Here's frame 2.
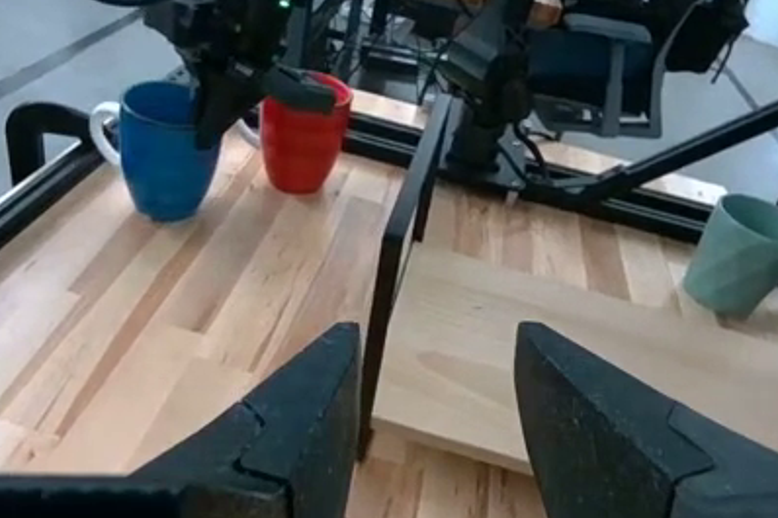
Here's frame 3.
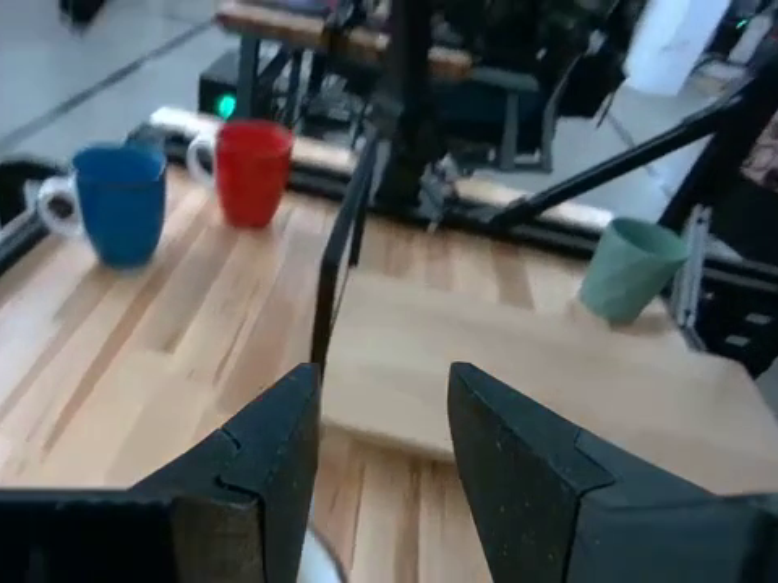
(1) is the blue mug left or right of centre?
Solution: left
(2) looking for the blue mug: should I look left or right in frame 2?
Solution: left
